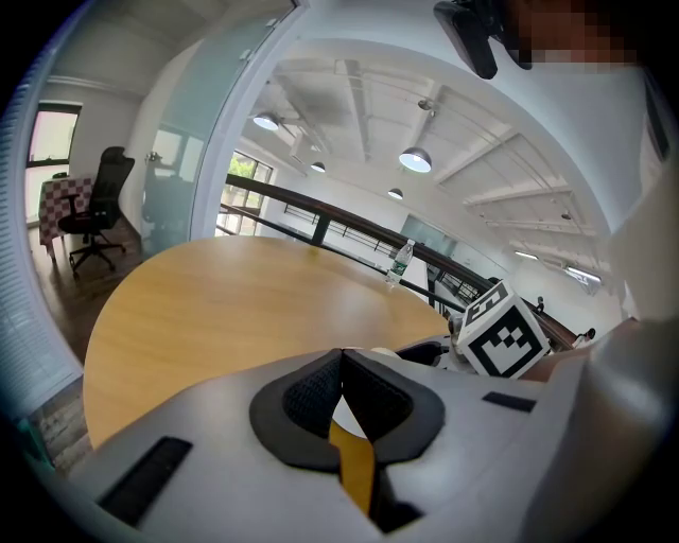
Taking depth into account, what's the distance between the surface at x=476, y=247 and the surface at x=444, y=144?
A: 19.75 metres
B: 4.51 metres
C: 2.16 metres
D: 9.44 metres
B
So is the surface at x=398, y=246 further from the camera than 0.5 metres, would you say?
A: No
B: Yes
B
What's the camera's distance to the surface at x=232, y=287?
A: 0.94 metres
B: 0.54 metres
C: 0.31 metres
C
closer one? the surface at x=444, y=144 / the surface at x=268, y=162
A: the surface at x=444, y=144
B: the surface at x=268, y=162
A
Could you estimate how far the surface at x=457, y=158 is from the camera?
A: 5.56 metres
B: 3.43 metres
B
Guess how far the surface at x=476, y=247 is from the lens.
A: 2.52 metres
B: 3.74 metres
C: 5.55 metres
C
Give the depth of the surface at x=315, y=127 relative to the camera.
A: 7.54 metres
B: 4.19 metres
B
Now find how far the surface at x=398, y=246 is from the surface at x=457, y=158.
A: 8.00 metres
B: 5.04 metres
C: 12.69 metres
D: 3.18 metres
B
